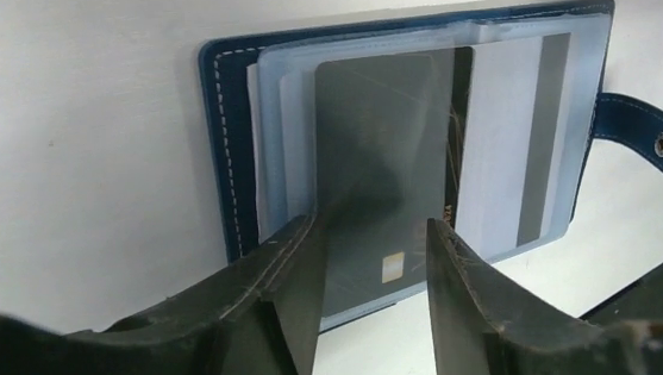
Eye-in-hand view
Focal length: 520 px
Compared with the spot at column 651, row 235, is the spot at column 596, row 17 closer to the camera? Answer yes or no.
Yes.
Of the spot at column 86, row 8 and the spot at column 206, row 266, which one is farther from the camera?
The spot at column 206, row 266.
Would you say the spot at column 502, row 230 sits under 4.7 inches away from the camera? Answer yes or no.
No.
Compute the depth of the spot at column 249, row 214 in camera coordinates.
5.9 inches.
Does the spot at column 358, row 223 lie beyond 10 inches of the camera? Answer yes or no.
No.
